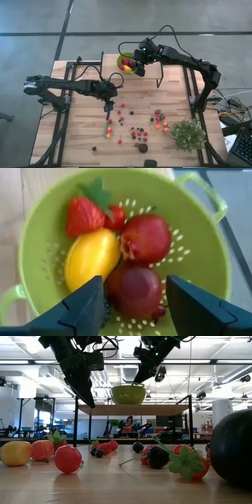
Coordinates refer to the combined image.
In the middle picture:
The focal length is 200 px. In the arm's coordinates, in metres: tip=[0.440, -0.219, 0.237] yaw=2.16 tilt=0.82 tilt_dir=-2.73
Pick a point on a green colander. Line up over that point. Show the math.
Green colander: at (194, 234)
Spot straight below the gripper: (121, 304)
Error right in the picture ~ 0.064 m
Error up in the picture ~ 0.060 m
Picture right, in the arm's axes = (cos(yaw), sin(yaw)) = (cos(2.16), sin(2.16)) = (-0.556, 0.831)
Picture up, in the arm's axes = (-sin(yaw), cos(yaw)) = (-0.831, -0.556)
Move = error right * picture right + error up * picture up = 0.064 * (-0.556, 0.831) + 0.060 * (-0.831, -0.556) = (-0.085, 0.020) m
Goal = tip + move = (0.440, -0.219) + (-0.085, 0.020) = (0.355, -0.199) m
Distance to move = sqrt((-0.085)**2 + 0.020**2) = 0.087 m
Lined up before moving (within 0.02 m)? 0.087 >= 0.02, so no
